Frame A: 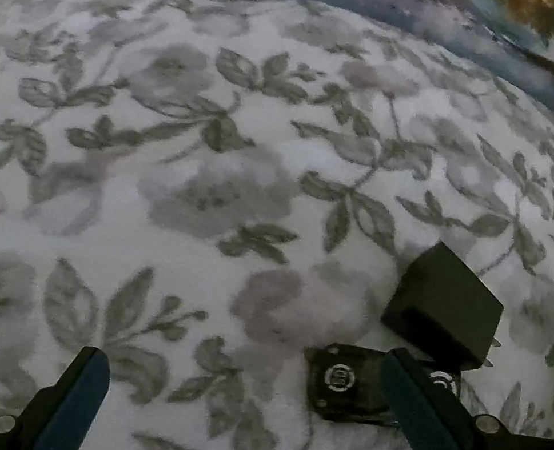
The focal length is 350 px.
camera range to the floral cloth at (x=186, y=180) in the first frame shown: 17 cm
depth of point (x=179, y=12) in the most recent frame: 26 cm
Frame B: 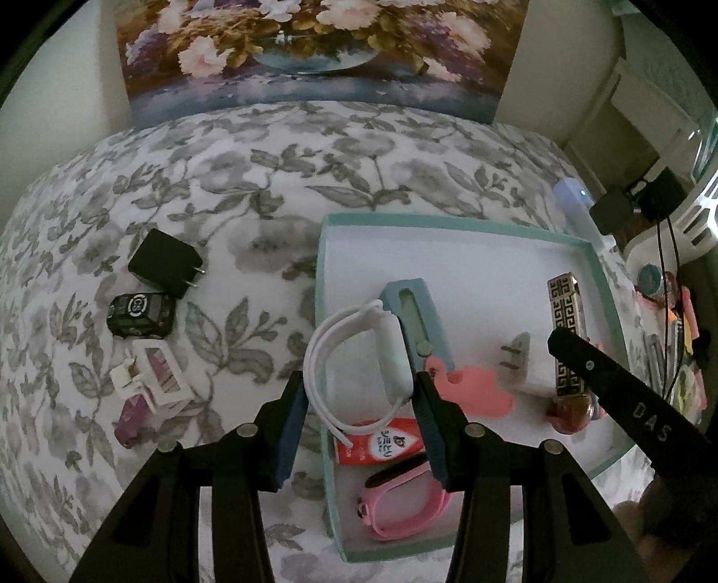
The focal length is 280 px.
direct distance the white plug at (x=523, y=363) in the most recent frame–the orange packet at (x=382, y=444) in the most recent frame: 11 cm
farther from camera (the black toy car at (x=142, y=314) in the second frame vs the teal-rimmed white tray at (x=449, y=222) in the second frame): The teal-rimmed white tray
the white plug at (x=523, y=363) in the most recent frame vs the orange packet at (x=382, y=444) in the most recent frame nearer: The orange packet
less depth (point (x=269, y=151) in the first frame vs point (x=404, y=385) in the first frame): Point (x=404, y=385) in the first frame
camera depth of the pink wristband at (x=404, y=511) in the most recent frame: 14 cm
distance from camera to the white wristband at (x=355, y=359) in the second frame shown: 18 cm
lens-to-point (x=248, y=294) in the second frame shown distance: 19 cm
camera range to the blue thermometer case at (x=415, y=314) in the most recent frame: 18 cm
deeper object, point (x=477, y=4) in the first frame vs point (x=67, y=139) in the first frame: Point (x=477, y=4) in the first frame
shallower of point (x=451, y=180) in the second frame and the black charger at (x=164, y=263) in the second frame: The black charger at (x=164, y=263) in the second frame
